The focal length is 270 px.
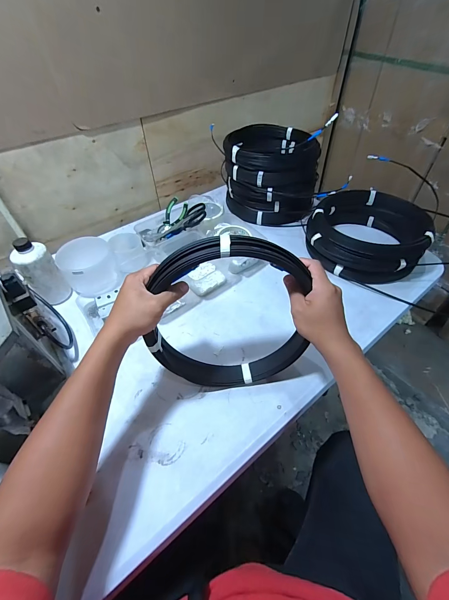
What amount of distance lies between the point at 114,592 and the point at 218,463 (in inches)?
7.40

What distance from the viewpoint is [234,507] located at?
3.099 feet

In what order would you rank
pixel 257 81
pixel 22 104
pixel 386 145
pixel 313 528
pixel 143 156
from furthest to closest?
1. pixel 386 145
2. pixel 257 81
3. pixel 143 156
4. pixel 22 104
5. pixel 313 528

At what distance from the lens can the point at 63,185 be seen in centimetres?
81.3

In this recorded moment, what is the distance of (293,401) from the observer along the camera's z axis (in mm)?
486

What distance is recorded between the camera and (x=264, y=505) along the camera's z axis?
94.8cm

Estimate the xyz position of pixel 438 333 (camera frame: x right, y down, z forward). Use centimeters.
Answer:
(107.3, 16.6, 137.2)

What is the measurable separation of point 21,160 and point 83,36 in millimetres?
337

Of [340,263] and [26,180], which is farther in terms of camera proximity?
[26,180]

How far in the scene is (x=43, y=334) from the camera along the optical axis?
0.517 metres

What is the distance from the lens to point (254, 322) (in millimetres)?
617

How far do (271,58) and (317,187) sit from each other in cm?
68.7

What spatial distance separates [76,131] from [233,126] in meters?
0.544

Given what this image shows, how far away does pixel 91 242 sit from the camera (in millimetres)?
689

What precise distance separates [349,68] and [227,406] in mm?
1463

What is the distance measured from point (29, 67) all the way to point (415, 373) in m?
1.753

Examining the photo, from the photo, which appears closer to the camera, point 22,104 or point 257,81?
point 22,104

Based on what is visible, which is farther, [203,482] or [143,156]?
[143,156]

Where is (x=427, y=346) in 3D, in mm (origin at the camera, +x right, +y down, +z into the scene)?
(995, 230, 1342)

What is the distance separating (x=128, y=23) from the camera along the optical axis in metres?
0.688

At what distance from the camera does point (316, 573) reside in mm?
467

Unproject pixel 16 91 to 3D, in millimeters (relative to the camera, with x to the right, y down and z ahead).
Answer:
(-493, -494, 648)

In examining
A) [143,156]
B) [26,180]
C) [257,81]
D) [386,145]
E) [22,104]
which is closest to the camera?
[22,104]
